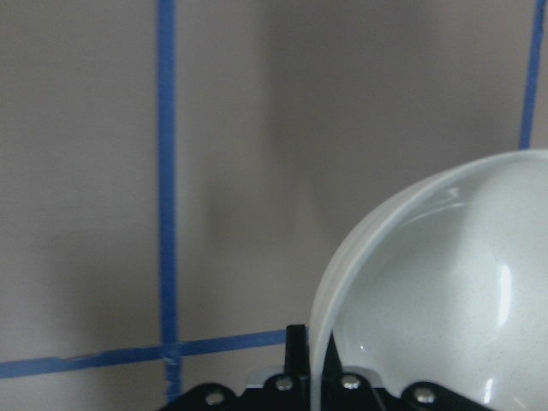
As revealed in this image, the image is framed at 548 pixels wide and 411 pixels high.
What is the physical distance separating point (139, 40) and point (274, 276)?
0.516 feet

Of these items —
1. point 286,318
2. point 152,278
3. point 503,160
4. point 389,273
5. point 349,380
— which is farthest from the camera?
point 286,318

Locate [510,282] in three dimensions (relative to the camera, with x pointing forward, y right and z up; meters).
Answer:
(0.194, 0.115, -0.037)

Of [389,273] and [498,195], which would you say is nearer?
[498,195]

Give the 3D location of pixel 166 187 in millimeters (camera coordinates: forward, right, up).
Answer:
(228, -63, 11)

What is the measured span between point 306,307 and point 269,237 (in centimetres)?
5.5

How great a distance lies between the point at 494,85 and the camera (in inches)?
10.55

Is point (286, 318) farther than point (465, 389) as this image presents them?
Yes

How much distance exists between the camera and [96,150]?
0.22 m

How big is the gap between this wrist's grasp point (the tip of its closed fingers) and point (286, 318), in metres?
0.10

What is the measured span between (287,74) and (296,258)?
113 mm

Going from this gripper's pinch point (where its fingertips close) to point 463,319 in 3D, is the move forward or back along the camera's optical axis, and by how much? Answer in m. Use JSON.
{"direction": "forward", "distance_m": 0.043}

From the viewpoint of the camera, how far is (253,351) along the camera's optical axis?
25.8 centimetres

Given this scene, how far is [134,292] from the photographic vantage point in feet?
0.76

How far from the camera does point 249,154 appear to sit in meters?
0.24

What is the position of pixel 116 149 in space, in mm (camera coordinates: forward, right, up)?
(218, -88, 32)

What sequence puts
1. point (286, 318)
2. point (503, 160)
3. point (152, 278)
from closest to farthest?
point (503, 160) → point (152, 278) → point (286, 318)

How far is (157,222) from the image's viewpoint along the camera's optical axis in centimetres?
22.9

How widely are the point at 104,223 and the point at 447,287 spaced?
0.19 m

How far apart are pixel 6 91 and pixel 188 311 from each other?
155mm

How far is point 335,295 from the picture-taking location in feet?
0.46

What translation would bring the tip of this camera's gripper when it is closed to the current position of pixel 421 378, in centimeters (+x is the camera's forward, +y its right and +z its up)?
(4.5, 6.3, -3.1)

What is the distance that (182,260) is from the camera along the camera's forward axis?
0.24 meters

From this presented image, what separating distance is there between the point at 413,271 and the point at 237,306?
110mm

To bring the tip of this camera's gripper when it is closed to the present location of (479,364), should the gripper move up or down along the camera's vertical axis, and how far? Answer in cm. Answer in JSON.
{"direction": "down", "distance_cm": 2.3}

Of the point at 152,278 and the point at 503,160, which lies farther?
the point at 152,278

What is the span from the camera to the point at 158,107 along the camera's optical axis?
8.68 inches
